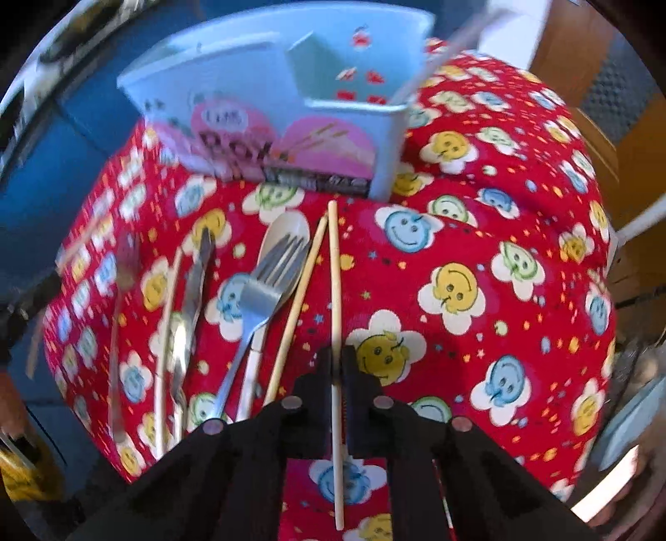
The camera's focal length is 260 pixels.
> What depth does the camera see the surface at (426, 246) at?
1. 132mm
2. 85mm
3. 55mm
1
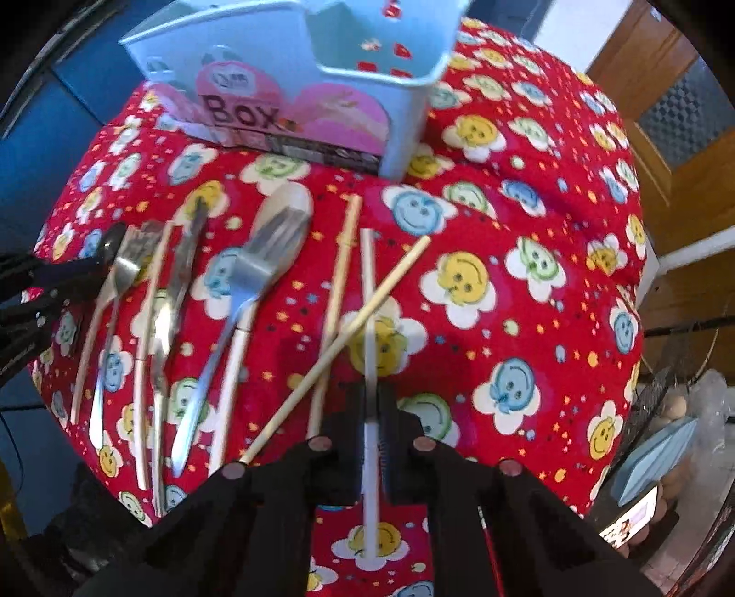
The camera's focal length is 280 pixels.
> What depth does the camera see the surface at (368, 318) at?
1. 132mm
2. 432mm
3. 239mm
1
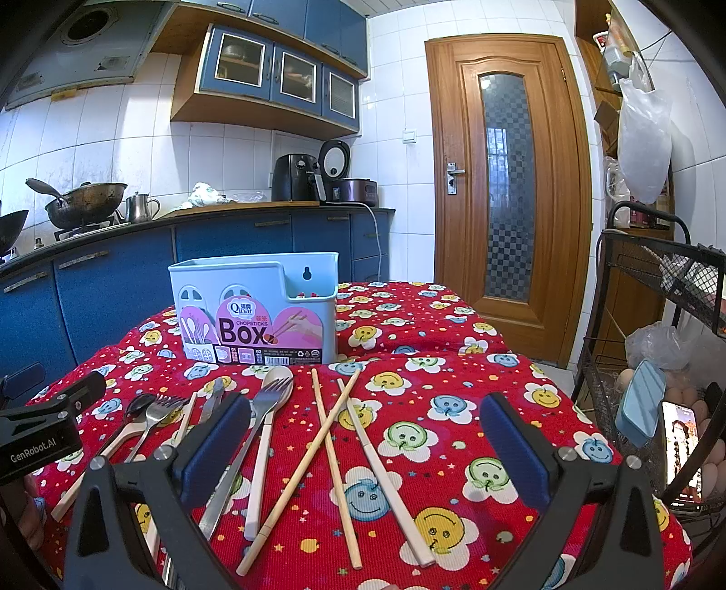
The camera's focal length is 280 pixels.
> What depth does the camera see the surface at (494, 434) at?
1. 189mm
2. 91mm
2
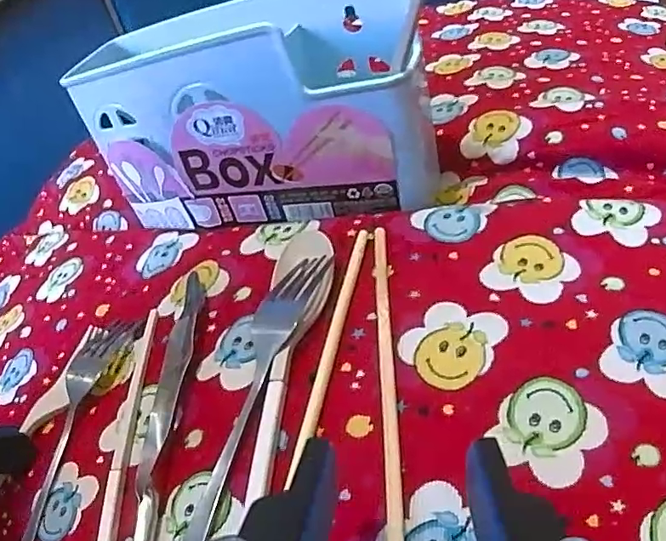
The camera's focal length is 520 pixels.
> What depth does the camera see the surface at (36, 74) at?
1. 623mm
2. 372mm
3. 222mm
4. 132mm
1
